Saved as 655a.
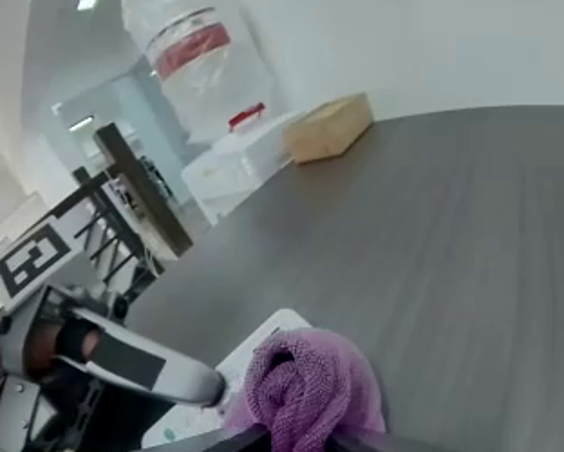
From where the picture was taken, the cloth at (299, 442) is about 7.6 cm away.
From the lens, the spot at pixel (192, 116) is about 67.4 cm away.
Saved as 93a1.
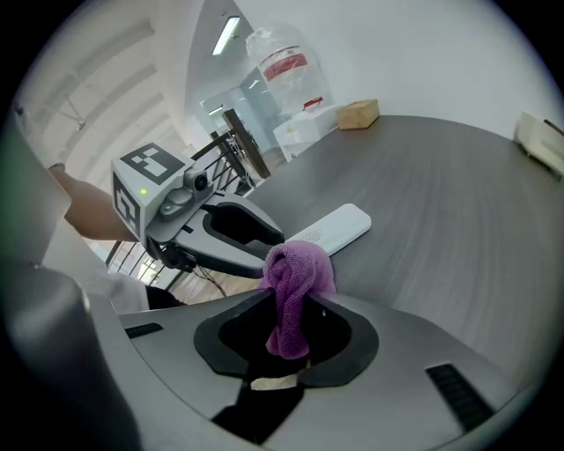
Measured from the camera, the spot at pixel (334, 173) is 26.7 cm away.
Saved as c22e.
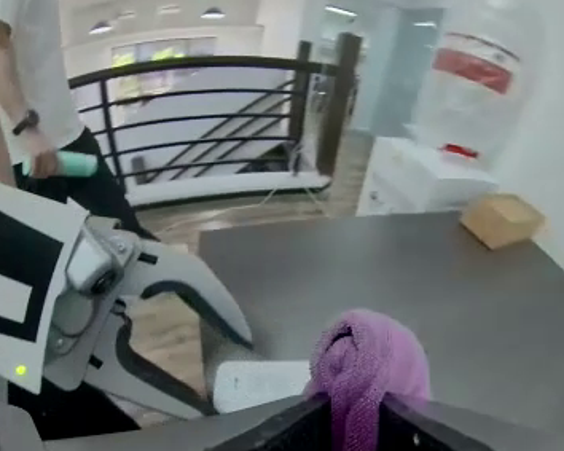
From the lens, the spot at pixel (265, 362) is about 22.1 cm away.
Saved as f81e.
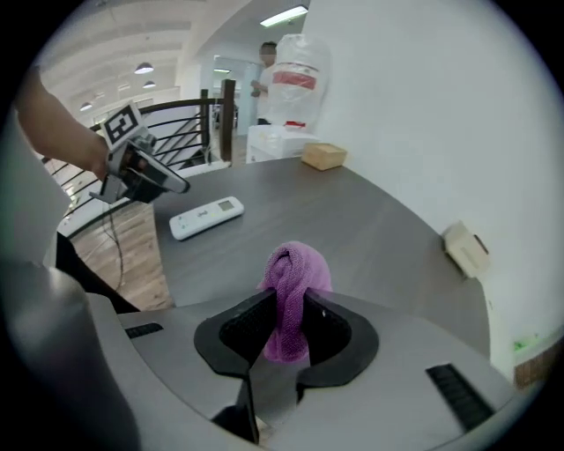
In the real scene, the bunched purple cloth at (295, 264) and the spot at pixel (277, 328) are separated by 5.6 cm, point to point.
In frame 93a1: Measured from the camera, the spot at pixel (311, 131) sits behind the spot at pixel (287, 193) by 19.6 cm.
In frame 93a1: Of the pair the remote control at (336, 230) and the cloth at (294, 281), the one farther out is the remote control.
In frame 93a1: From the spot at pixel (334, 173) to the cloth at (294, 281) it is 25.0 cm.
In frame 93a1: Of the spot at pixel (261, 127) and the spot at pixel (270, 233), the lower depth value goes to the spot at pixel (270, 233).
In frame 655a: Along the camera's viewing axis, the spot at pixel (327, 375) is 8.8 cm out.
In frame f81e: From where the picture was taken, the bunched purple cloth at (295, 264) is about 9.7 cm away.
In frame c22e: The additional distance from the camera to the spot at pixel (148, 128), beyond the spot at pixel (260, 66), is 51.5 cm.
